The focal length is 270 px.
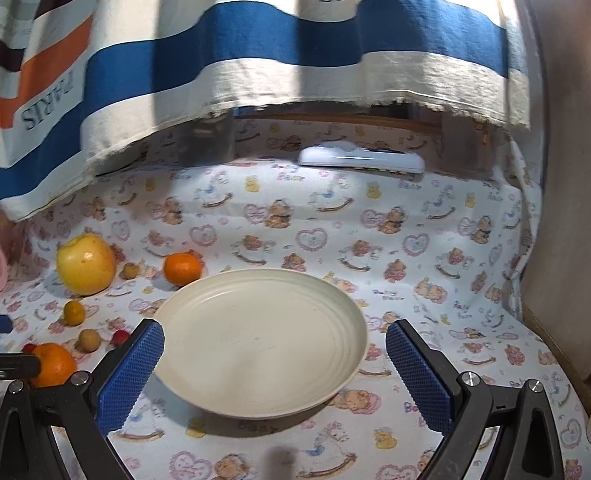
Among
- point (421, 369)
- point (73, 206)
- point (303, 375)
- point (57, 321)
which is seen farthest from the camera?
point (73, 206)

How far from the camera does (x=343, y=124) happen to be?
382 mm

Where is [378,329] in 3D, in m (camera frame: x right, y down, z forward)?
(0.086, 0.090, 0.253)

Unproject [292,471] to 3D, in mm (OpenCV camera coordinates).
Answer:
(1, 143, 120)

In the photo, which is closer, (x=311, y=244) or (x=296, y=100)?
(x=296, y=100)

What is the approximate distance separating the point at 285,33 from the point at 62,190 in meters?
0.34

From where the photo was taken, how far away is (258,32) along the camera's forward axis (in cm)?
18.9

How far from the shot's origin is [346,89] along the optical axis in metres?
0.28

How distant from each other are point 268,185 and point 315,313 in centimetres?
14.4

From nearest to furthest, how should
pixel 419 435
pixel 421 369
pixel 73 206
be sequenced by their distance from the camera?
pixel 421 369 < pixel 419 435 < pixel 73 206

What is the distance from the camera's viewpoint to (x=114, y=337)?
191 mm

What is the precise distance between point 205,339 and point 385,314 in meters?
0.19

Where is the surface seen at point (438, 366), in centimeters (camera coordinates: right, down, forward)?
(4.7, 4.1, 7.1)

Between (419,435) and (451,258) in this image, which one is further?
(451,258)

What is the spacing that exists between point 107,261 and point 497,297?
0.56 m

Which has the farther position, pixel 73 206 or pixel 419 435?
pixel 73 206

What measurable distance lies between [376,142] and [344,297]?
24.3 centimetres

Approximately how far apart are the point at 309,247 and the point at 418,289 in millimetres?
158

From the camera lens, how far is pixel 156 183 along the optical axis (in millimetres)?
291

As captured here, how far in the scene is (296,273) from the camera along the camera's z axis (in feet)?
1.00

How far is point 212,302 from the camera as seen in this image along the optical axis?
0.28 metres

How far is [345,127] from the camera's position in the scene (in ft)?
1.25

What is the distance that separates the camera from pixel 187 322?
0.24 metres
